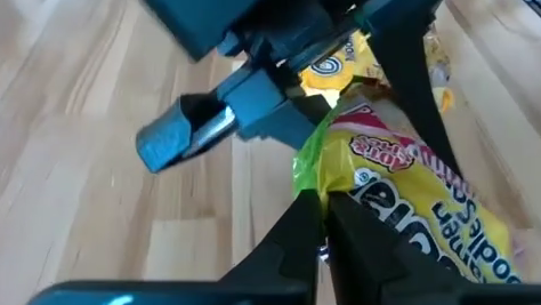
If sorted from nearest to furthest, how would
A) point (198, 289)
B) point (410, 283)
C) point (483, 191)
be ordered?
1. point (198, 289)
2. point (410, 283)
3. point (483, 191)

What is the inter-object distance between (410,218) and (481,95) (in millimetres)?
224

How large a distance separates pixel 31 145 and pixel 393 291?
0.259m

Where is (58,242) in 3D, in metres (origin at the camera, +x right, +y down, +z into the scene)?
(-0.113, 0.048, 0.204)

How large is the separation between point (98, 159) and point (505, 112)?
0.291 meters

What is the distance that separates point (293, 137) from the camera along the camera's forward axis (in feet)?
0.497

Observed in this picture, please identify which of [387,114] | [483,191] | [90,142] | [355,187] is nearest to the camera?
[355,187]

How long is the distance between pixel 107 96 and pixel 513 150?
0.957ft

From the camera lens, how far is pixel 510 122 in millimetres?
262

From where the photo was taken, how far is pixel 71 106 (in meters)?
0.270

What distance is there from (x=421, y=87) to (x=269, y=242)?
9.5 centimetres

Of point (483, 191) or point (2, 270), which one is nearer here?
point (2, 270)

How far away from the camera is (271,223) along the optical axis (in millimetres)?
211

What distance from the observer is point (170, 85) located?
287 mm

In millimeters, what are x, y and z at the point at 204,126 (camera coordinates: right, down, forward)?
(-28, -11, 159)

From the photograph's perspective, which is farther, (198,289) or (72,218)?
(72,218)

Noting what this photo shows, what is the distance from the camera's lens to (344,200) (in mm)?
97

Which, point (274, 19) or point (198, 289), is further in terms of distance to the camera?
point (274, 19)

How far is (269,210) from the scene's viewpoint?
0.216 metres

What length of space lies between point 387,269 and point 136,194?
189 millimetres

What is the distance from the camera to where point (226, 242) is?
0.204m

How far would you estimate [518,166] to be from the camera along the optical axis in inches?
9.32

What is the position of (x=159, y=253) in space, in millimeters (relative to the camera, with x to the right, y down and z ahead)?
(-59, 53, 200)
